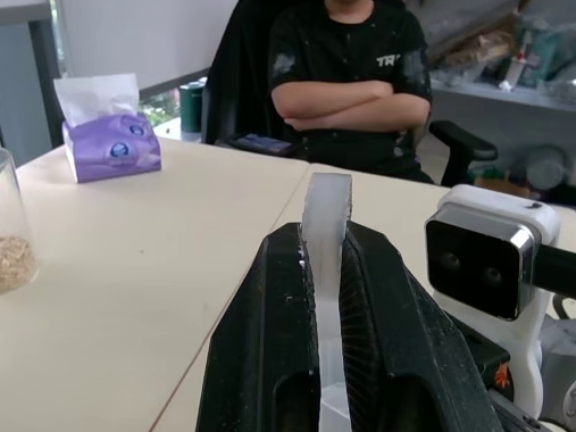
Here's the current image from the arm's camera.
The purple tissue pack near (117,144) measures 8.2 cm across.
